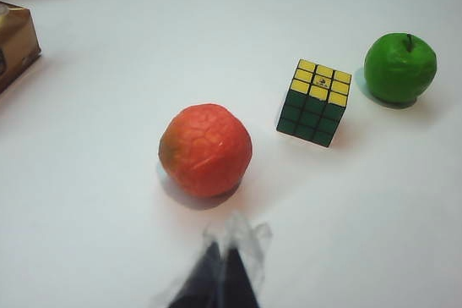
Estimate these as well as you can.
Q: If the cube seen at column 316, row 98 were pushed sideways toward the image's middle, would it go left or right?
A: left
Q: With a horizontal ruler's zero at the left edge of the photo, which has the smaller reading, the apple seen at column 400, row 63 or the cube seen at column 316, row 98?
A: the cube
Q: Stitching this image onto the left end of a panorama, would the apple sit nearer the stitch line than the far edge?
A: yes
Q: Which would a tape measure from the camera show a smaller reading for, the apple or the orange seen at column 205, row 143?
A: the orange
